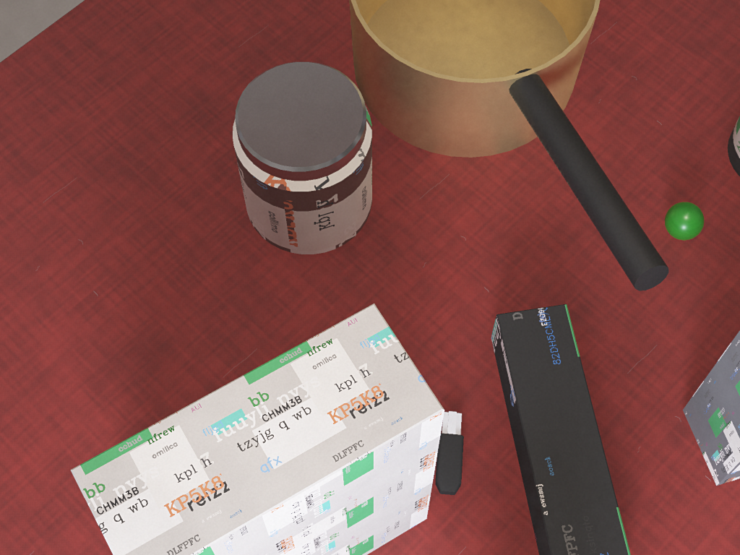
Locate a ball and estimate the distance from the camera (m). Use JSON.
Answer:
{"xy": [684, 220], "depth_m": 0.788}

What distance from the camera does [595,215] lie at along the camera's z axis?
69.2 centimetres

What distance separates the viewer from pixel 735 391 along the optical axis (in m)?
0.665

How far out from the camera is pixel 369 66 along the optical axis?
802 millimetres

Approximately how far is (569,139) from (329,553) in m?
0.286

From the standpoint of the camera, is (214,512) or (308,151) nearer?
(214,512)

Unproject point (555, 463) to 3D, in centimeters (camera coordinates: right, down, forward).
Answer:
(11.0, 11.1, 69.9)

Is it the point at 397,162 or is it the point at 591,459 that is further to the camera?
the point at 397,162

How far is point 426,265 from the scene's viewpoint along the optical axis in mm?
801

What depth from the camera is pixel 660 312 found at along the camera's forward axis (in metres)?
0.785

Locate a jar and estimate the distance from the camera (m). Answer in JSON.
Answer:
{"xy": [304, 157], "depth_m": 0.708}

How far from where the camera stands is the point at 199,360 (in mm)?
771

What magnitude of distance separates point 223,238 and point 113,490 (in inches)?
12.25

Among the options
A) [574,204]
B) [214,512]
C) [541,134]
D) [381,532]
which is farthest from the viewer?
[574,204]

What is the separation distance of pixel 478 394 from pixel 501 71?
9.93 inches

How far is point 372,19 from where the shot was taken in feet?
2.907

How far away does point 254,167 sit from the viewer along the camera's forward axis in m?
0.724

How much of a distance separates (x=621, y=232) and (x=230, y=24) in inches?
14.48

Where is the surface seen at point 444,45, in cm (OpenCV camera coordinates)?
(5.6, -17.3, 87.6)
